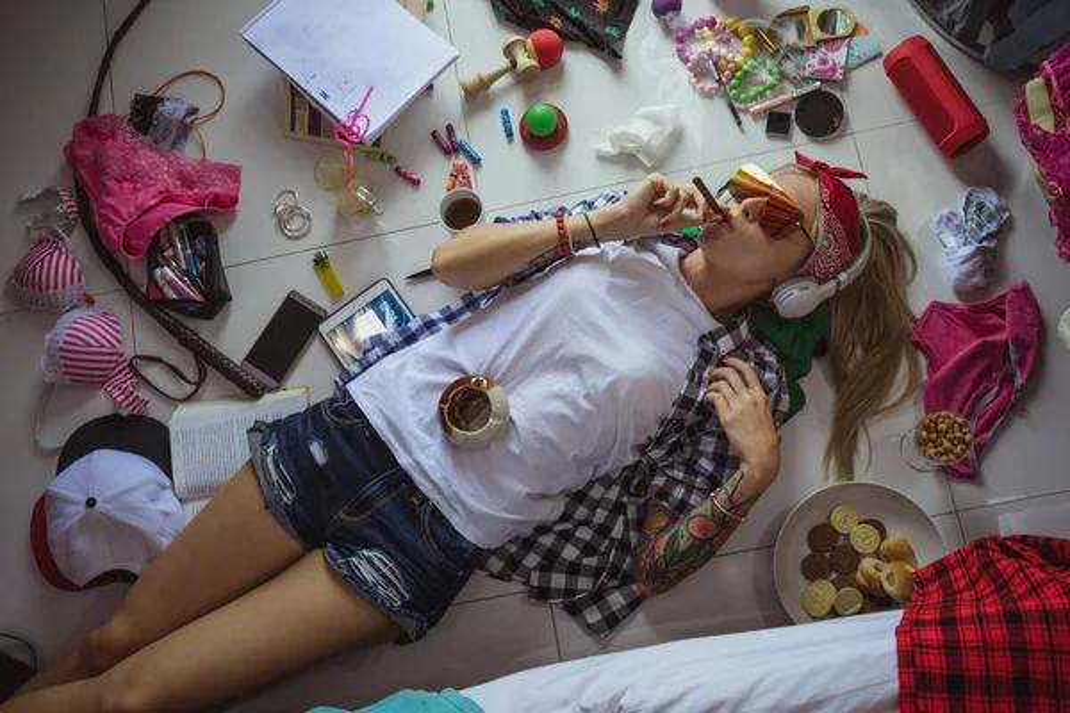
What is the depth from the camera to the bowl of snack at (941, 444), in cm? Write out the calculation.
Edge pixels: (901, 440), (974, 440)
Real size parallel to the image plane: about 19.1 cm
Apparent size = 974 - 901 = 73 px
Focal length: about 820 px
Depth = focal length * real size / apparent size = 820 * 19.1 / 73 = 214.5 cm
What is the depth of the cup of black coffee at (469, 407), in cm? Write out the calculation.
Edge pixels: (474, 375), (474, 448)
Real size parallel to the image plane: about 16.4 cm
Apparent size = 448 - 375 = 73 px
Depth = focal length * real size / apparent size = 820 * 16.4 / 73 = 184.2 cm
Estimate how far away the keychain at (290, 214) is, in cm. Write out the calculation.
Edge pixels: (291, 189), (291, 240)
Real size parallel to the image plane: about 14.5 cm
Apparent size = 240 - 189 = 51 px
Depth = focal length * real size / apparent size = 820 * 14.5 / 51 = 233.1 cm
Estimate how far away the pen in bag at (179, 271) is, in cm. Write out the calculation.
Edge pixels: (176, 246), (176, 295)
Real size parallel to the image plane: about 13.6 cm
Apparent size = 295 - 246 = 49 px
Depth = focal length * real size / apparent size = 820 * 13.6 / 49 = 227.6 cm
